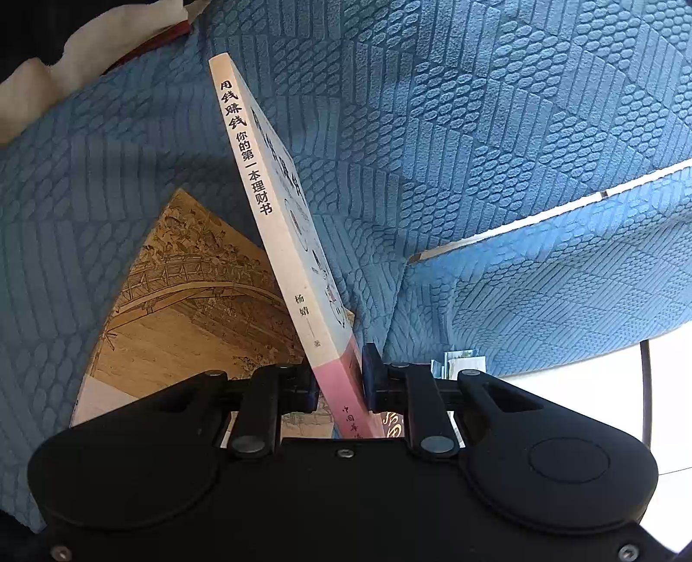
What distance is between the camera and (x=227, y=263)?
0.681 ft

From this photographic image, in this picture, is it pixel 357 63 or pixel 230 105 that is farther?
pixel 357 63

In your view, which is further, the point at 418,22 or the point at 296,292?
the point at 418,22

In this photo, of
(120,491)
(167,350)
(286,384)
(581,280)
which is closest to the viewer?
(120,491)

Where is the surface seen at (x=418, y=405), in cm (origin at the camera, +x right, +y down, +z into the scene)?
(1.9, 3.4, 7.7)

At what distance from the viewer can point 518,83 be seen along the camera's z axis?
206mm

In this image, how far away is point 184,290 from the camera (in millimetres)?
181

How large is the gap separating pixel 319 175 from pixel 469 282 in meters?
0.20

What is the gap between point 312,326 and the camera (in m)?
0.10

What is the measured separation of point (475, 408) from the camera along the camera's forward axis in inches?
3.03

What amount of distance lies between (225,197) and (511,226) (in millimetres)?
276

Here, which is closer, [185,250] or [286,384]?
[286,384]

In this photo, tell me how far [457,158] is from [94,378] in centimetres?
32.3

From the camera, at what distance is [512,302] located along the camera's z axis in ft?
1.21

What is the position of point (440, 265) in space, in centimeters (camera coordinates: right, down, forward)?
(10.7, -1.0, 35.7)

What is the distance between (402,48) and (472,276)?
0.24 meters

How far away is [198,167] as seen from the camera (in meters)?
0.20

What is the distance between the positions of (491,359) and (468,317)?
173mm

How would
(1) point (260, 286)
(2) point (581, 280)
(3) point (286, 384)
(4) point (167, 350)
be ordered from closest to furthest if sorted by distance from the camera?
(3) point (286, 384), (4) point (167, 350), (1) point (260, 286), (2) point (581, 280)

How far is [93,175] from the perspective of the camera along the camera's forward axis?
145 mm

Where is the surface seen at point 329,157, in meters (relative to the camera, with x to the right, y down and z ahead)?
(-0.016, -0.113, 0.300)

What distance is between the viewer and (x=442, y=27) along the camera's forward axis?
0.19 metres

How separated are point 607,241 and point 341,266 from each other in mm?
282
